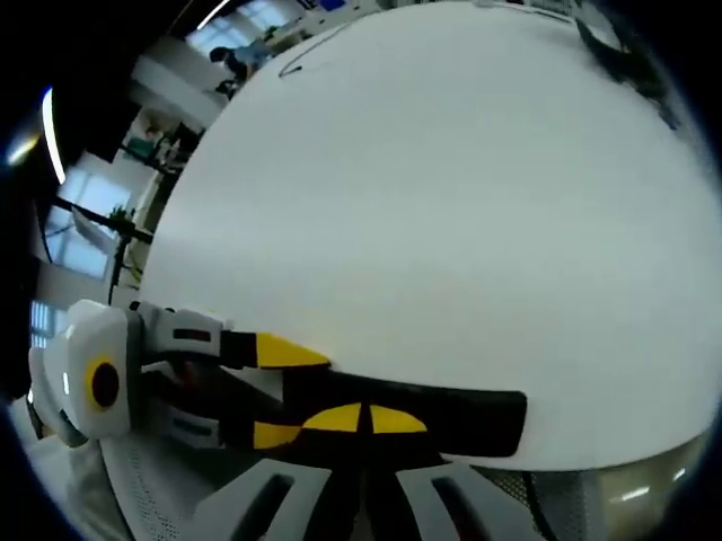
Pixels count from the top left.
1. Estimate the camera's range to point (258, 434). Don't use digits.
nine centimetres
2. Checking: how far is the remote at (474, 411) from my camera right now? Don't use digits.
eight centimetres
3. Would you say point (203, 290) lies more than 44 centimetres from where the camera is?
no
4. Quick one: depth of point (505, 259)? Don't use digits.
ten centimetres
